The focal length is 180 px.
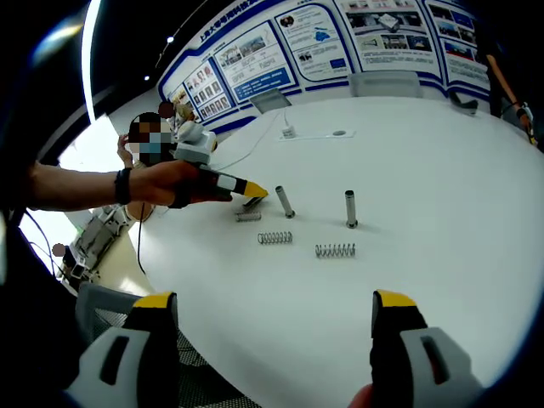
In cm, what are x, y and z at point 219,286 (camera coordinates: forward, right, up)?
(24.3, -8.4, -11.3)

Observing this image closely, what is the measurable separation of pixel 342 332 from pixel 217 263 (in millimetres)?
219

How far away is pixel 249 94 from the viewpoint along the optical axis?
7.745 ft

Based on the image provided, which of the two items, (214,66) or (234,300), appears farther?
(214,66)

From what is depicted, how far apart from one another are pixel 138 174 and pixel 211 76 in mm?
3248

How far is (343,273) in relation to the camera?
0.193 meters

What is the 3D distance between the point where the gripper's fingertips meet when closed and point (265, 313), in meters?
0.091

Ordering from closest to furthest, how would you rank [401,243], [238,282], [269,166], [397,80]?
[401,243]
[238,282]
[269,166]
[397,80]

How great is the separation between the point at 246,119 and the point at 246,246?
303.4 centimetres

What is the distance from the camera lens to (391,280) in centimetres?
16.0

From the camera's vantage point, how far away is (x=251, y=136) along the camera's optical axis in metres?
0.780

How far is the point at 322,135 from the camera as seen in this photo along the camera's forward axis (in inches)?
19.71

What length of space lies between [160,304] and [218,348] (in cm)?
15.5

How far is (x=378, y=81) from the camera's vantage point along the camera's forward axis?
662 mm

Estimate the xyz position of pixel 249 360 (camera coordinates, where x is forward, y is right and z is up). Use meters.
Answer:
(0.147, -0.029, -0.169)

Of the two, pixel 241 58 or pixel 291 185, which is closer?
pixel 291 185

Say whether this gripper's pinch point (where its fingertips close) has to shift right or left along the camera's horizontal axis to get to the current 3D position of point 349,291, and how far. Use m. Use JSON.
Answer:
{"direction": "right", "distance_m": 0.079}

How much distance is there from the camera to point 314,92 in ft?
6.175

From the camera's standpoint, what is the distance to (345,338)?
0.447 ft

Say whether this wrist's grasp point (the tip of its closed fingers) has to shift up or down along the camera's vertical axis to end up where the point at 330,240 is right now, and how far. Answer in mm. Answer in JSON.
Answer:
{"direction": "up", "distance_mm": 21}

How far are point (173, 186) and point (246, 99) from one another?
282.7 cm

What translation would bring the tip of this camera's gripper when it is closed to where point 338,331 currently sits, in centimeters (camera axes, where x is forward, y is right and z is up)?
(1.9, 6.1, -6.3)

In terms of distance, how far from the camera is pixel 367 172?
1.003ft

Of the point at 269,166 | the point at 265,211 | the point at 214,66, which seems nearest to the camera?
the point at 265,211

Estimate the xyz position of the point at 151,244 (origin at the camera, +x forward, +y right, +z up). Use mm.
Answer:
(419, -356, -97)

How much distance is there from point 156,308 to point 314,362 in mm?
155

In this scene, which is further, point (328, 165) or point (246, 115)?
point (246, 115)
